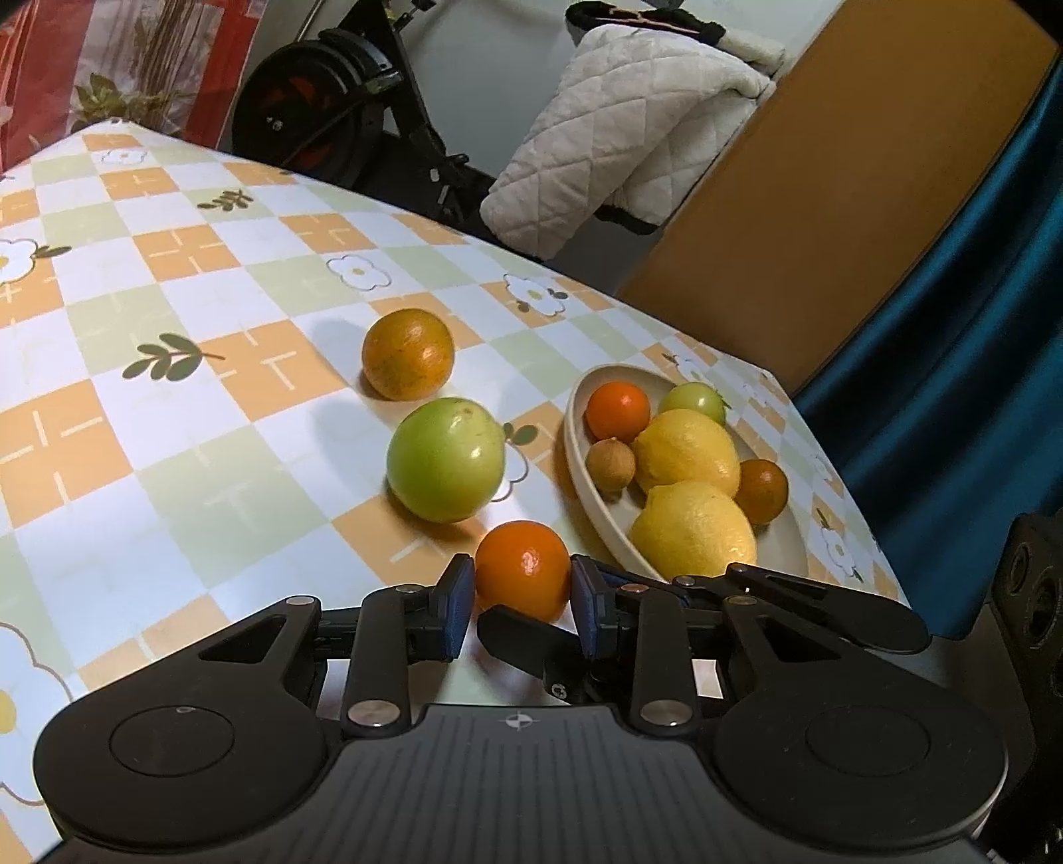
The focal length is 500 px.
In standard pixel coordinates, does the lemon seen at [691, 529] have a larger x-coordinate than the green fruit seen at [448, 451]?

yes

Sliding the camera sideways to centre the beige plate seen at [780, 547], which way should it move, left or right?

right

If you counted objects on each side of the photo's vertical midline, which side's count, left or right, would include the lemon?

right

